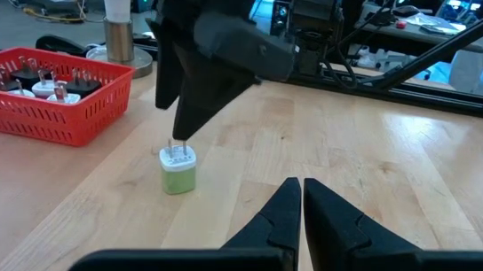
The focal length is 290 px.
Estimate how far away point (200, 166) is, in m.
0.301
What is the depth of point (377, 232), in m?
0.066
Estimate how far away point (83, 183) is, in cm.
25.6
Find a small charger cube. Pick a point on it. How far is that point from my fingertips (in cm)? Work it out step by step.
Where the fingertips would meet: pixel (300, 187), depth ≈ 11.0 cm
Small charger cube: pixel (177, 170), depth ≈ 24.8 cm
Forward = object depth − fingertip depth = 24.8 − 11.0 = 13.8 cm
Right of the fingertips ≈ -9.4 cm
Down from the fingertips ≈ 0.9 cm
Straight-line distance = √(forward² + right² + down²) = √(13.8² + (-9.4)² + 0.9²) = 16.7 cm
